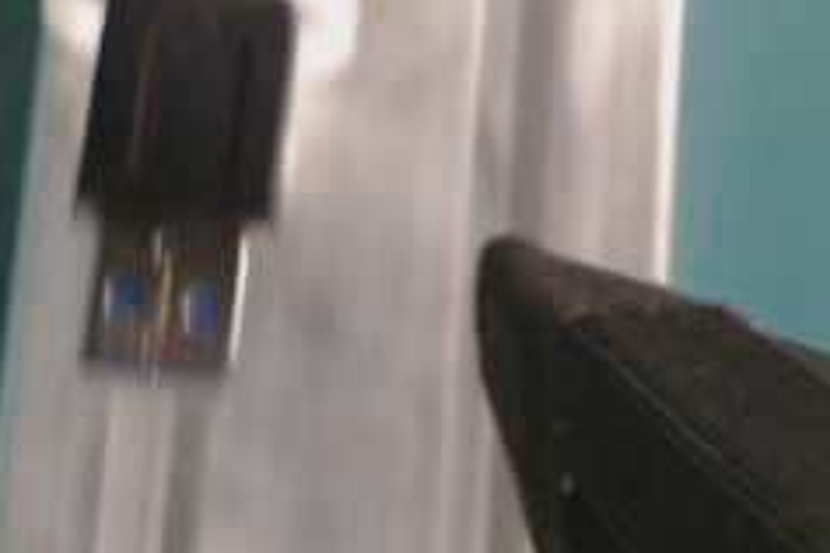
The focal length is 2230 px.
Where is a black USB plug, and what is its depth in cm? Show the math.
Position in the image: (197, 50)
Opposite edges: (86, 154), (273, 182)
Apparent span = sqrt((273 - 86)^2 + (182 - 154)^2) = 189 px
Physical span ≈ 1.3 cm
Distance from the camera = focal length * physical span / apparent span = 2230 * 1.3 / 189 = 15.3 cm
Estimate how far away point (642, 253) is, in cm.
21.1
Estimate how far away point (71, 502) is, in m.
0.206
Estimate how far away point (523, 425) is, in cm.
14.4
